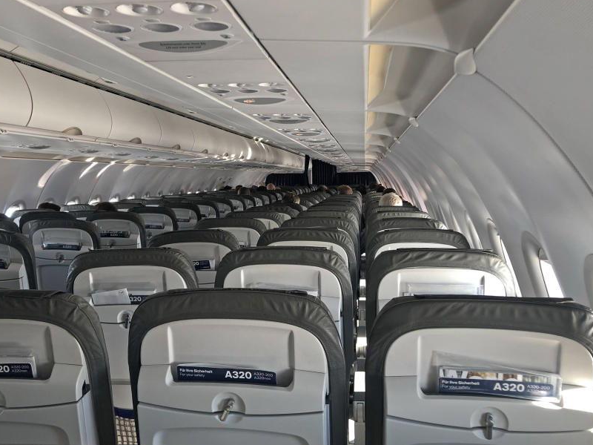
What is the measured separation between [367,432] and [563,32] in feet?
5.43

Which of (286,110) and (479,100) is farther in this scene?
(286,110)

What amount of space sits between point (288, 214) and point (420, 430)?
7399 mm

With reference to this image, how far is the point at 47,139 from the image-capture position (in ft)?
24.9

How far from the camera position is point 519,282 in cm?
656

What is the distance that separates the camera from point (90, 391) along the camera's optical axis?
2380 mm

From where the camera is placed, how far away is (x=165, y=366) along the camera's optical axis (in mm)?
2318

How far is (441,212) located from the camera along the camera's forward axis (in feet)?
45.0

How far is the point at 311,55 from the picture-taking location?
14.9 ft

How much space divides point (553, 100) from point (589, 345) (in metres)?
1.38

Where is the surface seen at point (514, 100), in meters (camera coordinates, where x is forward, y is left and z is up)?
(3.52, -1.22, 0.68)

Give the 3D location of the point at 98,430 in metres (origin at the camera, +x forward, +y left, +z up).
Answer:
(2.41, 0.78, -0.82)

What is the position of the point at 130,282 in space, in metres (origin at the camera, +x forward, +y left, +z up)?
(3.81, 1.03, -0.37)

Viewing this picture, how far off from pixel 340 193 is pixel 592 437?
15.9 meters

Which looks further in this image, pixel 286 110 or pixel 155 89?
pixel 286 110

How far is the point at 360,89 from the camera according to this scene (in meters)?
6.16

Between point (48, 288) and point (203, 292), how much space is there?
494 cm

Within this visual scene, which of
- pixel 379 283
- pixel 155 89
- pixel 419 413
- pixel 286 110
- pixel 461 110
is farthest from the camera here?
pixel 286 110

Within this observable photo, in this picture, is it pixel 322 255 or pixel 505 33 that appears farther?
pixel 322 255

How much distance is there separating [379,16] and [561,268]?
2.19 metres

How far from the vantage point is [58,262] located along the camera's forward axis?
260 inches

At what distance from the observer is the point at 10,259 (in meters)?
5.39

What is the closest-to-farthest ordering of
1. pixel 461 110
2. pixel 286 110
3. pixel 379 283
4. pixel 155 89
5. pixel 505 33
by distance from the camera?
pixel 505 33 < pixel 379 283 < pixel 461 110 < pixel 155 89 < pixel 286 110
